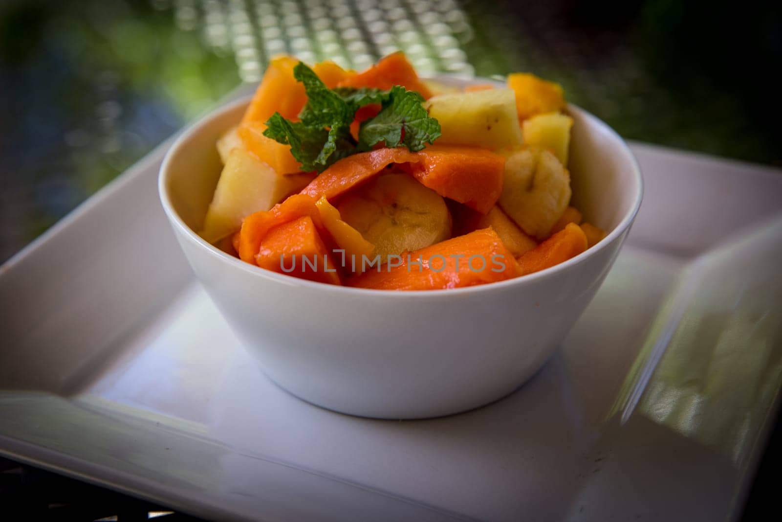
The length of the papaya chunk at (445,266) is about 4 cm.
The banana slice at (397,214) has a width of 3 cm.
The distance of the papaya chunk at (445,266) from the white ceramic bowl at (390,322) is about 2 cm.
Straight-line distance, the mint sprig at (337,120) to the banana slice at (397,214): 3 cm.
